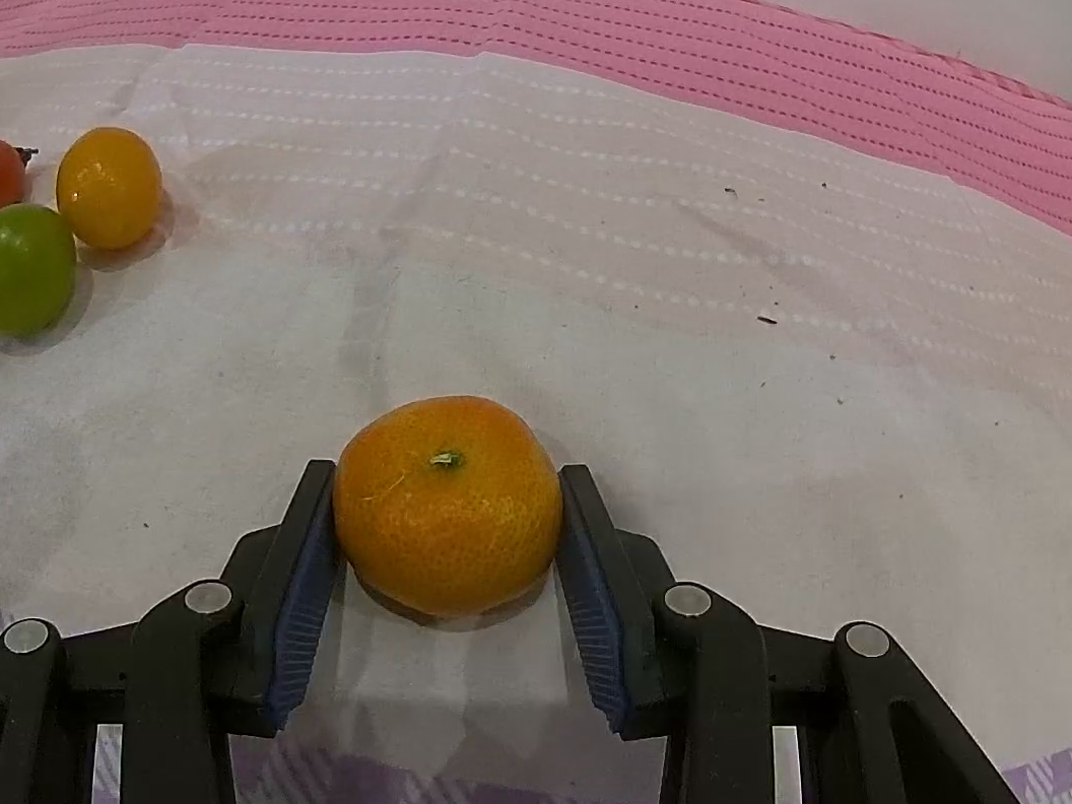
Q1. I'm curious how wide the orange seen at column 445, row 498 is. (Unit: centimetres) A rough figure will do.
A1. approx. 4 centimetres

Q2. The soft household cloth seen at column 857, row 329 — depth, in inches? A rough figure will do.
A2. approx. 6 inches

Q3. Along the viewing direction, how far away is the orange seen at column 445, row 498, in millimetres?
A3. approx. 96 millimetres

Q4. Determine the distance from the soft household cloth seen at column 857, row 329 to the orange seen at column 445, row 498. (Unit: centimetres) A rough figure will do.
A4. approx. 14 centimetres

